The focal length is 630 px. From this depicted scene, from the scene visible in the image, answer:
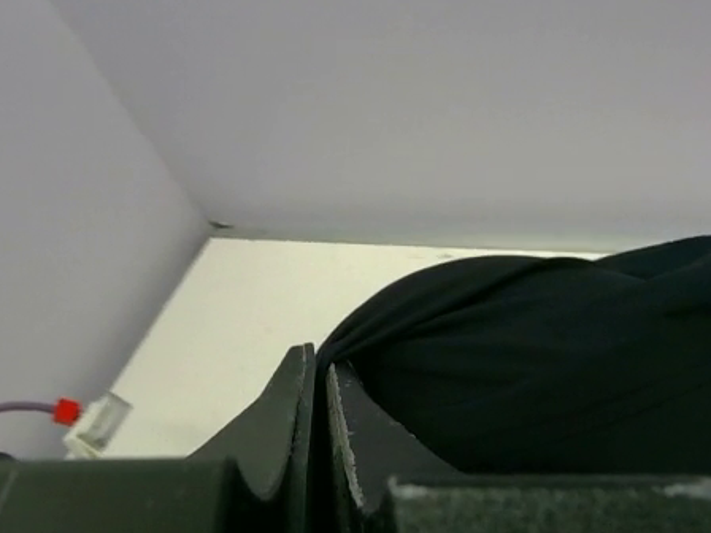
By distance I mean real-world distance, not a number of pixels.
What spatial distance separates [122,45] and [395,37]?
0.394m

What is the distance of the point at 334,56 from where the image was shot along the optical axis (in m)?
0.685

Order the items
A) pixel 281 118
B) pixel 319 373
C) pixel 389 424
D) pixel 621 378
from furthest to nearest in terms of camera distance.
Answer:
1. pixel 281 118
2. pixel 621 378
3. pixel 319 373
4. pixel 389 424

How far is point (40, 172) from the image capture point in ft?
2.653

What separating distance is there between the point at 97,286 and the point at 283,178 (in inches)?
12.41

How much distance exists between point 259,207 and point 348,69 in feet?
1.118

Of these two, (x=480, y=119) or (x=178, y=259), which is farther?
(x=178, y=259)

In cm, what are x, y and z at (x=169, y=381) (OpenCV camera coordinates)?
(-25.3, 15.6, 83.3)

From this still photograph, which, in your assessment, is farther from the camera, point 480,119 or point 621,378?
point 480,119

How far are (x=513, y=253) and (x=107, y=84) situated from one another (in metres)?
0.618

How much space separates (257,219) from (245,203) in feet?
0.113

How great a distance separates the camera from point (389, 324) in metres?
0.149

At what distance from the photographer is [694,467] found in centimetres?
16.4

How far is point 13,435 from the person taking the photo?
795 mm

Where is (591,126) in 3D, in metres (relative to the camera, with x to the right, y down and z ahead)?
(0.233, -0.140, 0.630)

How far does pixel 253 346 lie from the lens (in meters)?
0.817

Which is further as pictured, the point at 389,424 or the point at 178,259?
the point at 178,259

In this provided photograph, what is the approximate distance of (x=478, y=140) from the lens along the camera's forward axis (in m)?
0.698

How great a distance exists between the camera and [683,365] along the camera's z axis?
0.570 ft

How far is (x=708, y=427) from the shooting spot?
16.8cm

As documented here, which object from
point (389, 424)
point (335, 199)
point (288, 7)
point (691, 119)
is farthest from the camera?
point (335, 199)

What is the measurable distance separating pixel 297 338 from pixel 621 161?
42.7 cm

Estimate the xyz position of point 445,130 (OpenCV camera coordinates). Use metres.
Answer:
(0.100, -0.152, 0.707)
